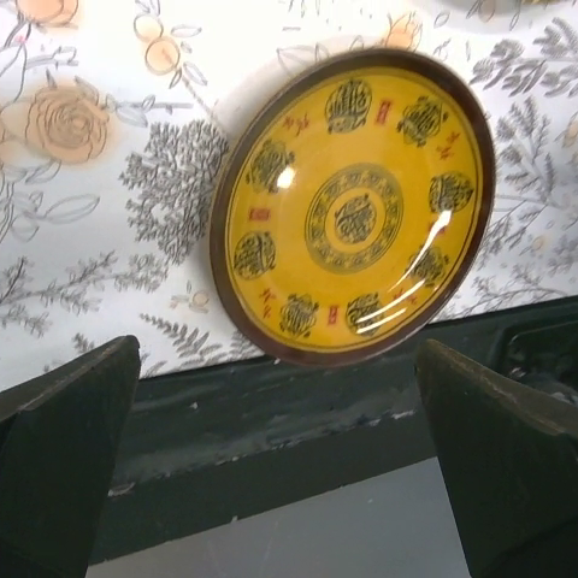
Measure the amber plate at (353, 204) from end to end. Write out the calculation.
Actual size ≈ 14.8 cm
Edges: (242, 330), (464, 83)
Apparent size = sqrt((464 - 242)^2 + (330 - 83)^2) = 332 px
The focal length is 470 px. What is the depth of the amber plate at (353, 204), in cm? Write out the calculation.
Distance = focal length * actual size / apparent size = 470 * 14.8 / 332 = 21.0 cm
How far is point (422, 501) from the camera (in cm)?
38.2
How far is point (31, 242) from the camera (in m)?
0.181
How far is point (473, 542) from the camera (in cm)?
10.6
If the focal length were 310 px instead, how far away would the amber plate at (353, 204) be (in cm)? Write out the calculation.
Distance = focal length * actual size / apparent size = 310 * 14.8 / 332 = 13.8 cm
